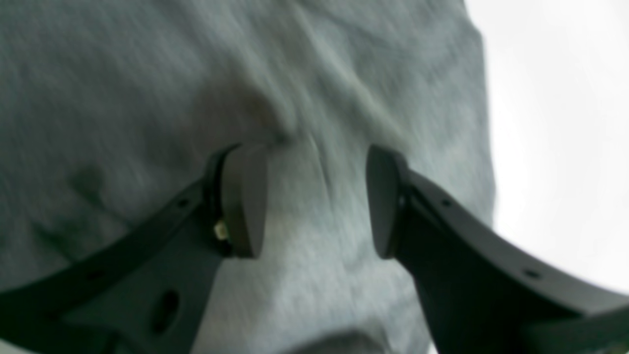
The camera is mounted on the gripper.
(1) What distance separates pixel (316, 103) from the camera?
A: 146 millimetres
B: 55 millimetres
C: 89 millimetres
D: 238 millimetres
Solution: A
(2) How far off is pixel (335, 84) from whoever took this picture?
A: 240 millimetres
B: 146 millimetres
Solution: B
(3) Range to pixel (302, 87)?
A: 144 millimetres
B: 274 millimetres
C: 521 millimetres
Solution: A
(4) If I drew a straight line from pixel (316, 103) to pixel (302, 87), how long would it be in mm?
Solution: 11 millimetres
